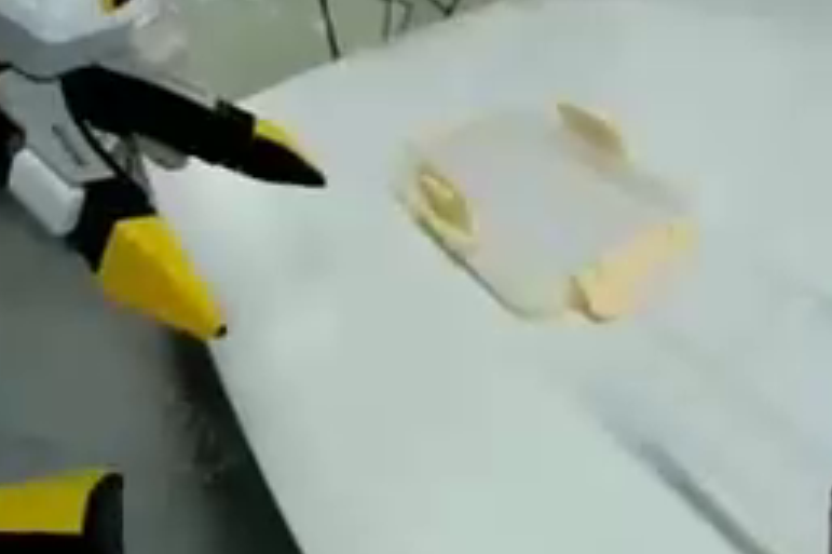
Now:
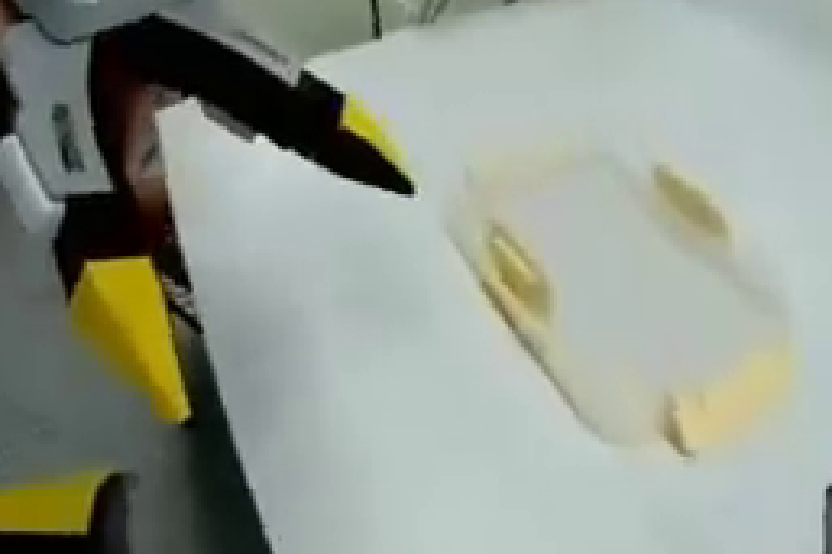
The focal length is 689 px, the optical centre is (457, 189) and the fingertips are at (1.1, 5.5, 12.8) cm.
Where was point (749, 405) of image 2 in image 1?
[648, 274]
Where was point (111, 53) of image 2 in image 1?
[73, 93]
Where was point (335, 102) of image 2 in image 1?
[247, 120]
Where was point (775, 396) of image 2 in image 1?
[677, 268]
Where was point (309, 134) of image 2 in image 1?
[232, 149]
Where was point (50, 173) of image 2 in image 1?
[65, 169]
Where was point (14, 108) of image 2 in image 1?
[18, 135]
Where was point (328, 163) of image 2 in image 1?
[249, 171]
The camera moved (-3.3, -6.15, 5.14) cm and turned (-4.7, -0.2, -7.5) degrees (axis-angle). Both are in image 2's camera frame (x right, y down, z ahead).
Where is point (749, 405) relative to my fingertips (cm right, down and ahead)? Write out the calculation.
Same point in image 1: (648, 274)
Lens distortion: too large to triangulate
Estimated depth ≈ 25.2 cm
Right of the camera ≈ 11.8 cm
Down from the camera ≈ 8.8 cm
Offset = (right, down, depth) - fingertips = (11.8, 8.8, 25.2) - (1.1, 5.5, 12.8) = (10.7, 3.3, 12.4) cm
If I closed now, would that point be between the fingertips? no
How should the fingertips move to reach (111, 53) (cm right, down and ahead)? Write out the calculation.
Same point in image 1: (73, 93)
Lens distortion: too large to triangulate
Estimated depth ≈ 23.3 cm
Right of the camera ≈ -13.1 cm
Down from the camera ≈ -5.1 cm
Offset = (right, down, depth) - fingertips = (-13.1, -5.1, 23.3) - (1.1, 5.5, 12.8) = (-14.2, -10.6, 10.5) cm
If I closed now, would that point be between the fingertips? no
